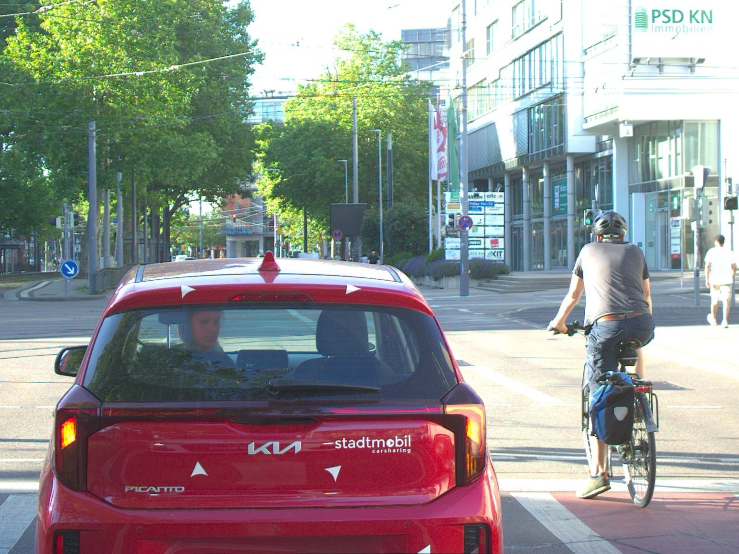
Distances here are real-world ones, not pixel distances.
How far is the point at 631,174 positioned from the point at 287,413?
235 ft

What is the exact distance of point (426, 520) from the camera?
5.19 meters

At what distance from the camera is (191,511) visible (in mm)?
5118

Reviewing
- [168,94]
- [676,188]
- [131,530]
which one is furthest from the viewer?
[676,188]

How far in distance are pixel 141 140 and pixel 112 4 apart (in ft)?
19.0

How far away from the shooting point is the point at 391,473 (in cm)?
515

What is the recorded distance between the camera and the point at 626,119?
70.8 meters

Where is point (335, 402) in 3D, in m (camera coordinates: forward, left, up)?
(5.21, 0.11, -0.41)

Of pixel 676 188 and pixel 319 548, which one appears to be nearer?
pixel 319 548

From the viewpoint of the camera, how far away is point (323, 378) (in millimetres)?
5195

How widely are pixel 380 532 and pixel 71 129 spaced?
59048 mm

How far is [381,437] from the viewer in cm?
512

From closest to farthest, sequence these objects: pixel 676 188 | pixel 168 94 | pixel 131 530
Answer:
pixel 131 530, pixel 168 94, pixel 676 188

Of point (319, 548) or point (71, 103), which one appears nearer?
point (319, 548)

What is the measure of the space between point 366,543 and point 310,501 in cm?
23

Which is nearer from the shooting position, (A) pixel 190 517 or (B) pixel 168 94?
(A) pixel 190 517

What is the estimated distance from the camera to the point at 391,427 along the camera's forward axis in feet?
16.8

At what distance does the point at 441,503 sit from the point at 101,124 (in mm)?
60611

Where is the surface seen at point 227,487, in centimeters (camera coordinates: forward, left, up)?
(510, 46, -68)

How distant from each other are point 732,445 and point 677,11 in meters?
55.6

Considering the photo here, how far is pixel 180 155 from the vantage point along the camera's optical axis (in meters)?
64.8

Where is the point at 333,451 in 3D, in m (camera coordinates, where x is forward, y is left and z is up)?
(5.14, 0.12, -0.56)

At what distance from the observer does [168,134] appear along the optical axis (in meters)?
65.3
